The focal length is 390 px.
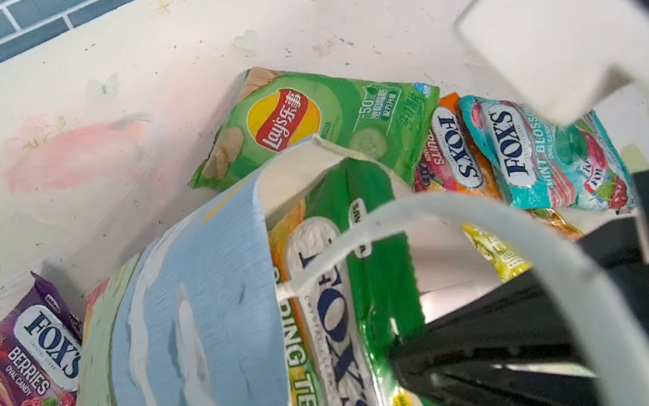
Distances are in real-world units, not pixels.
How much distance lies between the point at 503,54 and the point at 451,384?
9.6 centimetres

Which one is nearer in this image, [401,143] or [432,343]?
[432,343]

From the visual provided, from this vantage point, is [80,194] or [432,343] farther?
[80,194]

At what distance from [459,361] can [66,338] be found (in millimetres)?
351

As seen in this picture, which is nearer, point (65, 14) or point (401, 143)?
point (401, 143)

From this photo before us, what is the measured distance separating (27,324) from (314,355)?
32.9 cm

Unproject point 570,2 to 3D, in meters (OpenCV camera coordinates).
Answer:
(0.039, -0.031, 0.073)

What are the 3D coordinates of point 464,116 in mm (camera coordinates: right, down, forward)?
(137, -81, 437)

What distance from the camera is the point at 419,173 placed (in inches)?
15.92

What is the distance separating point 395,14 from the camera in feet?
1.827

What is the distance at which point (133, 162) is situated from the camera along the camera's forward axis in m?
0.428

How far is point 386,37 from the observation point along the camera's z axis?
1.770ft

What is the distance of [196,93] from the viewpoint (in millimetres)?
475

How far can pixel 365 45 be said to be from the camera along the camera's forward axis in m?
0.532

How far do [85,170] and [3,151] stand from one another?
110mm

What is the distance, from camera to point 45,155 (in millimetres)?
420

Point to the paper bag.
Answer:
[195, 323]

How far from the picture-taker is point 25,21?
18.62 inches
